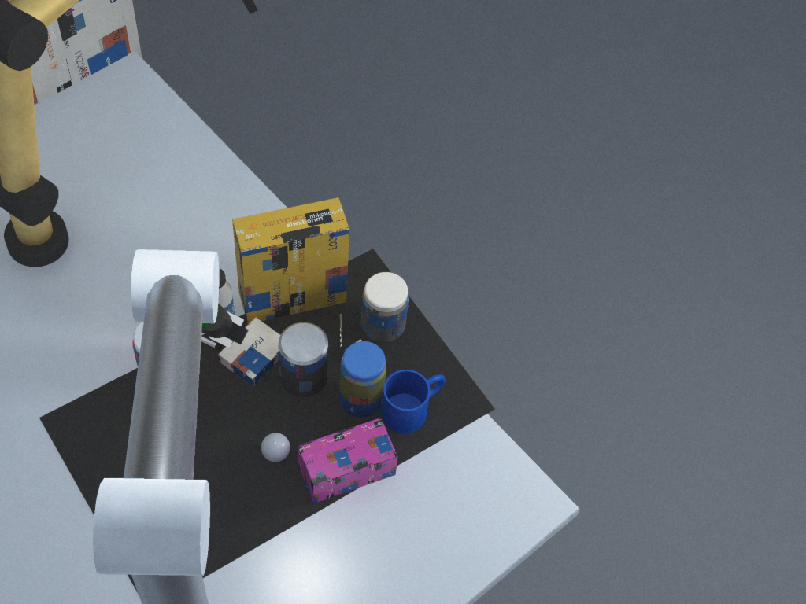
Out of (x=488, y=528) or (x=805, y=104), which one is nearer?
(x=488, y=528)

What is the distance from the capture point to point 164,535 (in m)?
1.114

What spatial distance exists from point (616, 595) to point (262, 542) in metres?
0.910

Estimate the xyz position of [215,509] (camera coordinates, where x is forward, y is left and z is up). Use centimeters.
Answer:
(182.5, 27.4, -30.2)

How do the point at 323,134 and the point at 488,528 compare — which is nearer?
the point at 488,528

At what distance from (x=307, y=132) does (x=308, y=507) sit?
1.359 metres

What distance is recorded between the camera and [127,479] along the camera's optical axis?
45.49 inches

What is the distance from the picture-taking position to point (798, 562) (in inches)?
98.09

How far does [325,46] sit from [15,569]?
1.750 m

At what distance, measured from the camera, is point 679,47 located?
3.213 metres

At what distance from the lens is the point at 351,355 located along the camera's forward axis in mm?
1825

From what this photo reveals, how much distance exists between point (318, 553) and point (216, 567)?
145 mm

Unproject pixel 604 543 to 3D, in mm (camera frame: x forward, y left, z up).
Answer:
(2487, -400, -481)

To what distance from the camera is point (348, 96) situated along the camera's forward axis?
3059 millimetres

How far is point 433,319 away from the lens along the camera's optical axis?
107.78 inches

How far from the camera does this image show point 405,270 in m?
2.800

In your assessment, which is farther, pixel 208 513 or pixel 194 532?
pixel 208 513
